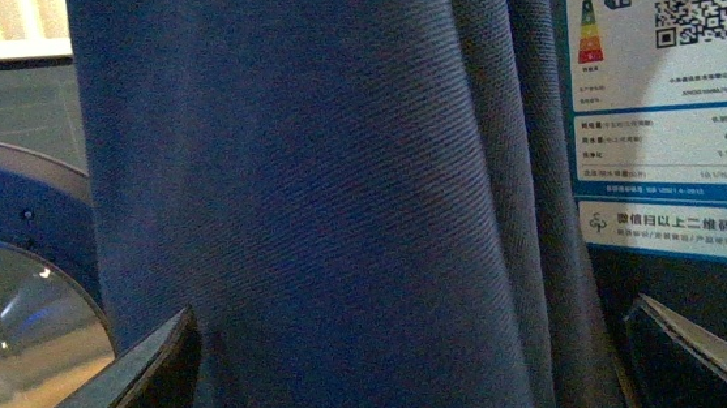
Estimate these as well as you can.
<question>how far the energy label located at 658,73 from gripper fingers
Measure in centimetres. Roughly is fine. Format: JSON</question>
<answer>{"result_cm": 16}</answer>
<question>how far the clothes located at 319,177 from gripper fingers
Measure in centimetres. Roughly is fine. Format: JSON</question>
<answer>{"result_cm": 3}</answer>
